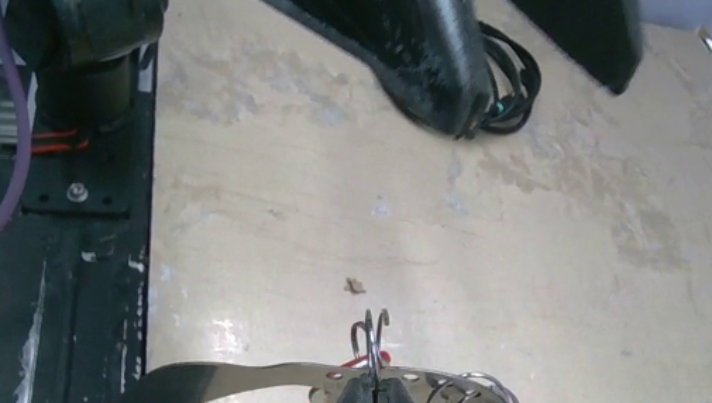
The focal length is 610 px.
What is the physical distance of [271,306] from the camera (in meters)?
0.43

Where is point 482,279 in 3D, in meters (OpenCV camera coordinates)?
(0.104, 0.064, 0.493)

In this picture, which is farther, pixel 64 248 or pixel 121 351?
pixel 64 248

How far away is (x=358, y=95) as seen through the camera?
0.59m

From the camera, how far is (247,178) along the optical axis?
50.0 centimetres

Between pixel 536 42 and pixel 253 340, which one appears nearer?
pixel 253 340

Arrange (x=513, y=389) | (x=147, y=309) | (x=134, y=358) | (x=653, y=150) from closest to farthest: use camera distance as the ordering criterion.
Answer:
(x=134, y=358) → (x=147, y=309) → (x=513, y=389) → (x=653, y=150)

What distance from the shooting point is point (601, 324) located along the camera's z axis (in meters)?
0.49

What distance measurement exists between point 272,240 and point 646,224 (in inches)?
14.40

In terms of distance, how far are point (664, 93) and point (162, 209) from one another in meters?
0.60

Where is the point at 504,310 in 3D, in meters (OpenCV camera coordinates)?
(0.118, 0.087, 0.478)

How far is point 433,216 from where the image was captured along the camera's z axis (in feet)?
1.71

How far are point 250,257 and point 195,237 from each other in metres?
0.04

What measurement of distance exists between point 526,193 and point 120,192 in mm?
349

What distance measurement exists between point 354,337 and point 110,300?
0.16m

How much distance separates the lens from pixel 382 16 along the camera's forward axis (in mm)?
125

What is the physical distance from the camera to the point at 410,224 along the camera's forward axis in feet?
1.67

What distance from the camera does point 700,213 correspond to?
0.62m

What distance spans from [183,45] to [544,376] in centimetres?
42.4

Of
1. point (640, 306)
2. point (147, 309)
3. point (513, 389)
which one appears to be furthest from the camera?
point (640, 306)

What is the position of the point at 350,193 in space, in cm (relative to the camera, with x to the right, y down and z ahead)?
(-0.4, -0.6, 51.5)

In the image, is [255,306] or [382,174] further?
[382,174]

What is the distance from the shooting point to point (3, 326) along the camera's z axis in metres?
0.37
